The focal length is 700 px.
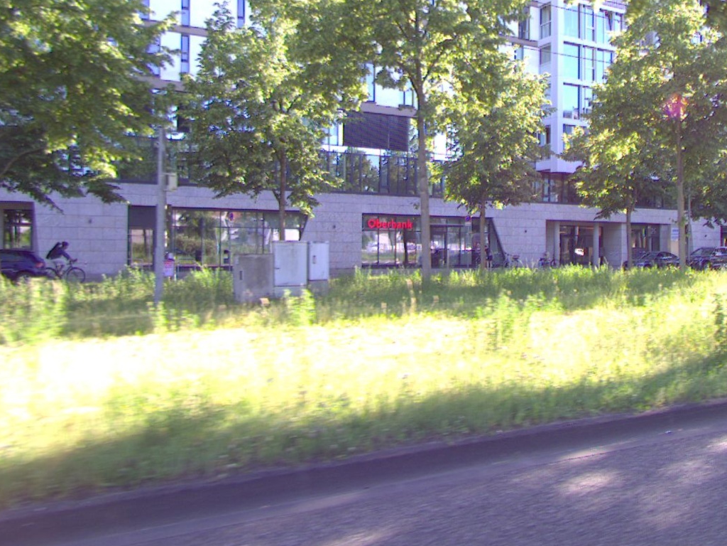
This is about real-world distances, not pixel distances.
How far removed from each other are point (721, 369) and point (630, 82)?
18.2 meters

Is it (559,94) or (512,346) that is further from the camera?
(559,94)

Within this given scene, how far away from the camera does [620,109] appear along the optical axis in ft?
75.8

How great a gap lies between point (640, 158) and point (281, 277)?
26.3 metres

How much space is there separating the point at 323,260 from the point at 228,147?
1267cm

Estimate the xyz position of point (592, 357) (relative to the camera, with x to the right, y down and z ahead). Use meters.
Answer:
(2.21, 0.79, 6.62)

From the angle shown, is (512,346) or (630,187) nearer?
(512,346)

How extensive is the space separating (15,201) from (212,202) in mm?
10101

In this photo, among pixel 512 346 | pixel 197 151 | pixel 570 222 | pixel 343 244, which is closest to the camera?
pixel 512 346

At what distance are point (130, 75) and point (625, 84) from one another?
49.1ft

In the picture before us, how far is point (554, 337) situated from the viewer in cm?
804

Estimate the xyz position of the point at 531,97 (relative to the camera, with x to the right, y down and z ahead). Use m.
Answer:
(7.80, -7.81, 31.56)

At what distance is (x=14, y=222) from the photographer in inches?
1554

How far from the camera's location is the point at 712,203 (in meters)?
40.6

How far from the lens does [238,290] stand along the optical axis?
619 inches

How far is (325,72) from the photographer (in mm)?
17411

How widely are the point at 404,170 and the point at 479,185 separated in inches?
536

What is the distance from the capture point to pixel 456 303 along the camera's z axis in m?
12.8

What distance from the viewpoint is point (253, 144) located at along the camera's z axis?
27.8m

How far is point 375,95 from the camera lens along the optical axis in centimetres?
4533

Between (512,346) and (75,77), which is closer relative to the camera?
(512,346)

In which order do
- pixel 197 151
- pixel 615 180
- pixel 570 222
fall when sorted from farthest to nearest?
pixel 570 222 > pixel 615 180 > pixel 197 151

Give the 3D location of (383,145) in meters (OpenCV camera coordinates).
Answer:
(1.36, -8.11, 45.88)
